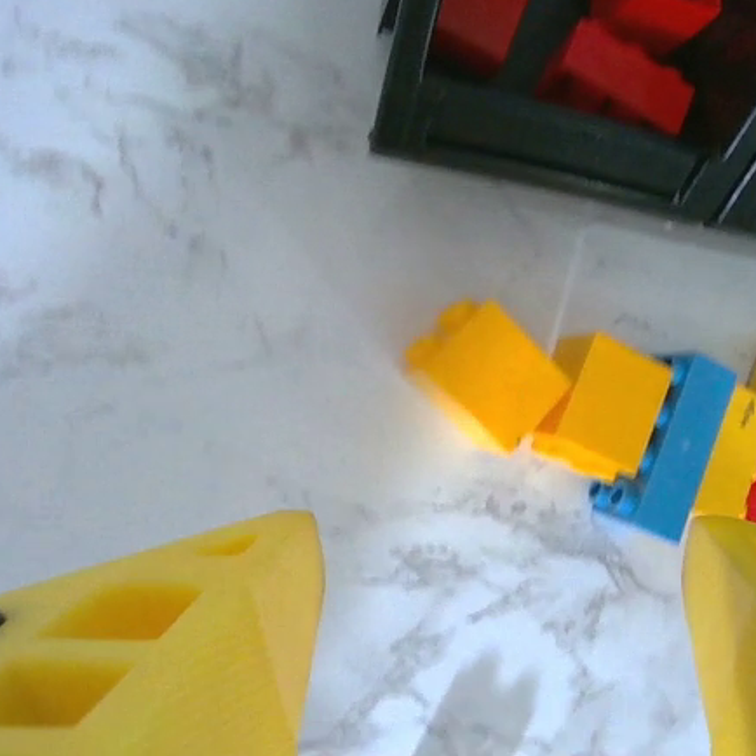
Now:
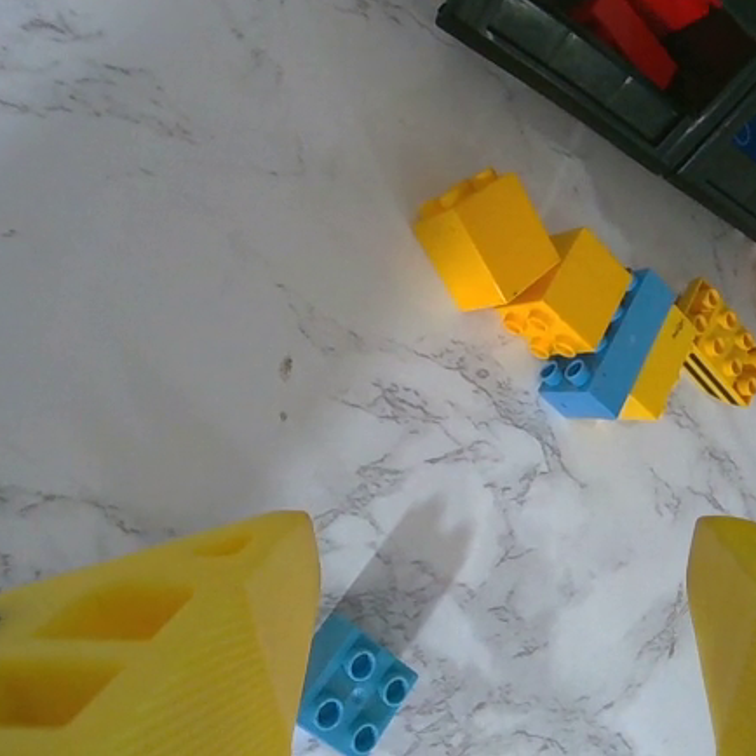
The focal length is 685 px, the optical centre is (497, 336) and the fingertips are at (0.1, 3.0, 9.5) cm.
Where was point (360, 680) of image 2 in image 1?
out of view
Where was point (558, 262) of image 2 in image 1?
[569, 386]
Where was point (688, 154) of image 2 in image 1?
[727, 195]
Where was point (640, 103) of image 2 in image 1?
[644, 160]
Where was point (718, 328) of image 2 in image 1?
out of view
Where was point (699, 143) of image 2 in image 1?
[738, 179]
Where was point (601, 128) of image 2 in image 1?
[605, 197]
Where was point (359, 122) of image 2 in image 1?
[322, 277]
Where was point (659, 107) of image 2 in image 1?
[672, 156]
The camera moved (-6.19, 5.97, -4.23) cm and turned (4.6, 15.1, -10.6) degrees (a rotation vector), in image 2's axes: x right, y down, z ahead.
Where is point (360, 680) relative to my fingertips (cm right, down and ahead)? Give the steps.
Match in image 1: out of view, so can't triangulate
Depth ≈ 21.0 cm
Right of the camera ≈ -4.3 cm
Down from the camera ≈ 10.7 cm
From the fingertips = (right, down, depth) - fingertips = (-4.3, 10.7, 21.0) - (0.1, 3.0, 9.5) = (-4.4, 7.7, 11.5) cm
If I closed now, would that point be between the fingertips? no
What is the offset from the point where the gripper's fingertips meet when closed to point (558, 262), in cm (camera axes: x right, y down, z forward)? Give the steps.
Match in image 1: (569, 386)
Lens distortion: small
With the camera's turn undone = (569, 386) rotated by (-4.6, -15.1, 10.6) degrees = (372, 438)
Disparity in x = 372 - 558 = -186 px
Pixels from centre = 372 - 497 = -125 px
Depth = (focal length * move right - pixels from centre * move ahead) / disparity = (685 * (-6.19) - (-125) * (-4.23)) / (-186) = (-4240.15 - 528.75) / (-186) = -4768.9 / (-186) = 25.6 cm
Right of the camera = (x - centre x) * depth / focal length = (558 - 497) * 25.6 / 685 = 2.3 cm
Down from the camera = (y - centre y) * depth / focal length = (262 - 336) * 25.6 / 685 = -2.8 cm
From the fingertips = (right, down, depth) - fingertips = (2.3, -2.8, 25.6) - (0.1, 3.0, 9.5) = (2.2, -5.8, 16.1) cm
If I closed now, would that point be between the fingertips? no
